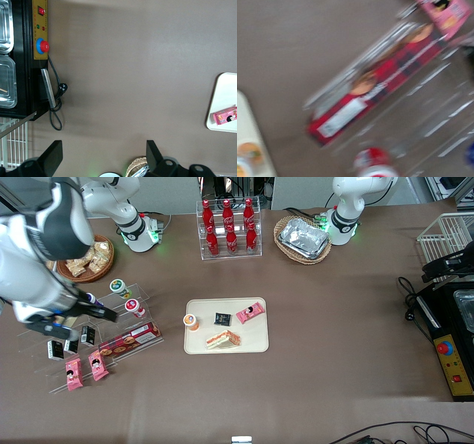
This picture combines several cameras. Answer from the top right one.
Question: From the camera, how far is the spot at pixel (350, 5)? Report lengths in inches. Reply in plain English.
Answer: The spot at pixel (350, 5) has a depth from the camera of 19.7in.

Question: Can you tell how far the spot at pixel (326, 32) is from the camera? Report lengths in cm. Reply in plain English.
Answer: From the lens, the spot at pixel (326, 32) is about 50.7cm away.

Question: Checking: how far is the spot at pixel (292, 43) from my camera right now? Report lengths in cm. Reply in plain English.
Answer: Relative to the camera, the spot at pixel (292, 43) sits at a depth of 50.8cm.

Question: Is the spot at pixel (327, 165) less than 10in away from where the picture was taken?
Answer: No

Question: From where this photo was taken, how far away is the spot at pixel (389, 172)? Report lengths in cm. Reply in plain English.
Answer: The spot at pixel (389, 172) has a depth from the camera of 38.1cm.

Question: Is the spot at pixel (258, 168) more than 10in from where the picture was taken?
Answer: Yes

